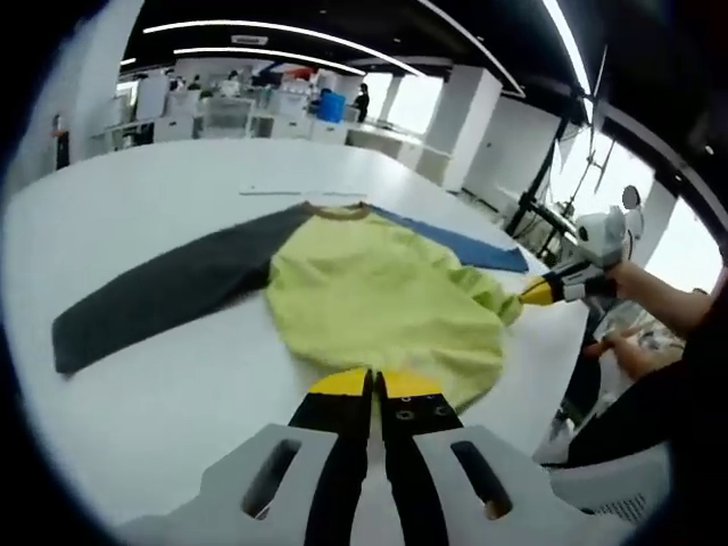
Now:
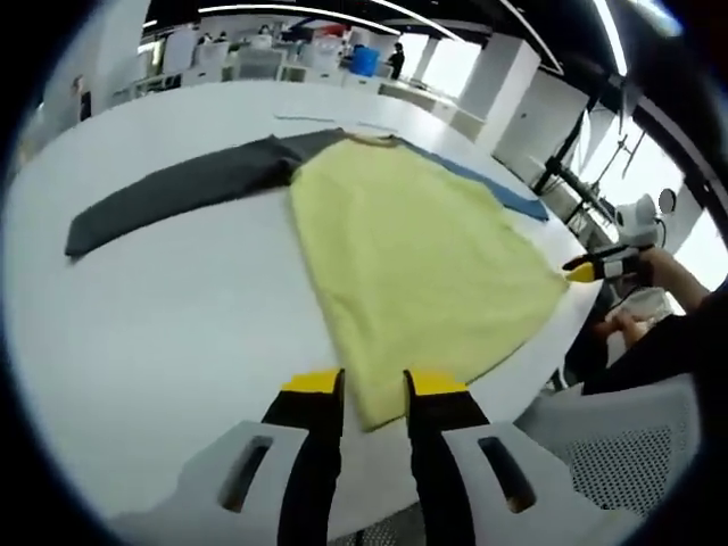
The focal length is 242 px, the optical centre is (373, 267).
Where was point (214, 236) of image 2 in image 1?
[195, 360]
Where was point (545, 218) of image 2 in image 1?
[521, 265]
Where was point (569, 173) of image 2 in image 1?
[544, 209]
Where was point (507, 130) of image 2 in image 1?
[474, 161]
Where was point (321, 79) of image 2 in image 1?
[289, 128]
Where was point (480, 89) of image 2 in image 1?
[445, 124]
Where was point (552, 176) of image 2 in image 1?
[526, 214]
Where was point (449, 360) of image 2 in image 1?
hidden
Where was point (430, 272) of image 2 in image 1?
hidden
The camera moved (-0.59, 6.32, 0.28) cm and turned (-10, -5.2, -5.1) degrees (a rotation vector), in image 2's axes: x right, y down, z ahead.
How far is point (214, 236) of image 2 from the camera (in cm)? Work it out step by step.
Same point in image 1: (195, 360)
Lens distortion: too large to triangulate
Estimated depth ≈ 17.0 cm
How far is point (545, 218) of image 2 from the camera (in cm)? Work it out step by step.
Same point in image 1: (521, 265)
Lens distortion: too large to triangulate
Estimated depth ≈ 47.9 cm
